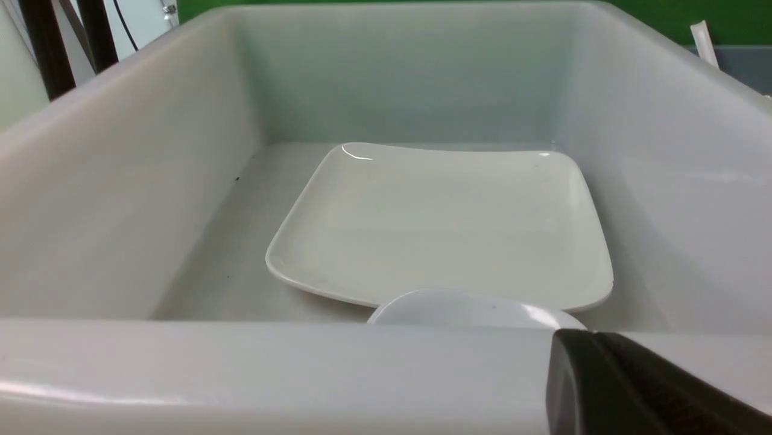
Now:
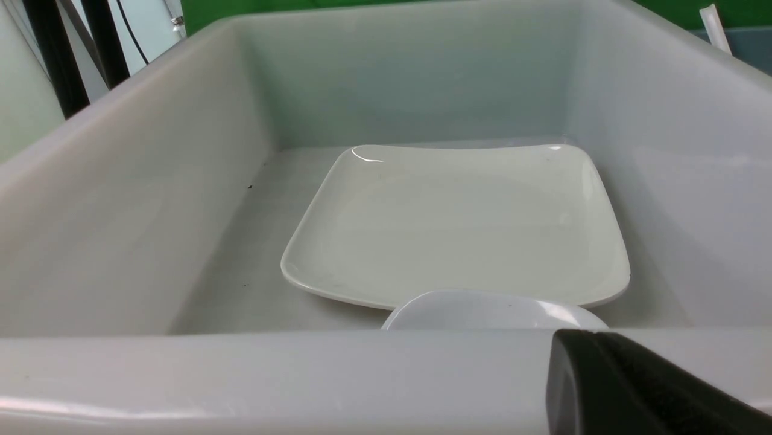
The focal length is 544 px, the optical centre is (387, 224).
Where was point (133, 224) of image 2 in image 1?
[117, 210]
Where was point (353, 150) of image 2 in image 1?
[343, 146]
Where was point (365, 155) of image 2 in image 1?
[355, 152]
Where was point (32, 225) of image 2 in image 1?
[14, 204]
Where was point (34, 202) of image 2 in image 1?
[18, 182]
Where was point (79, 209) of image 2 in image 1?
[63, 191]
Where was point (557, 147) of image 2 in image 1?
[546, 154]
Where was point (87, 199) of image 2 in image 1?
[72, 182]
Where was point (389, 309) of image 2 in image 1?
[374, 306]
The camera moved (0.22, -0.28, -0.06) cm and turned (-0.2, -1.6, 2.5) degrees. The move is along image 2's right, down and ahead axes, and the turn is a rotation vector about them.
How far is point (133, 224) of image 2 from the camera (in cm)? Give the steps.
Match in image 1: (117, 210)
Lens distortion: small
Without the rotation = (117, 210) rotated by (0.2, 1.6, -2.5) degrees = (135, 220)
Disparity in y = 220 - 224 = -4 px, too small to triangulate
Depth ≈ 35.0 cm
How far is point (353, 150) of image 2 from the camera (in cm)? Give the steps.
Match in image 1: (343, 146)
Lens distortion: small
Without the rotation = (343, 146) rotated by (0.2, 1.6, -2.5) degrees = (355, 146)
Disparity in y = 146 - 150 = -4 px, too small to triangulate
Depth ≈ 57.5 cm
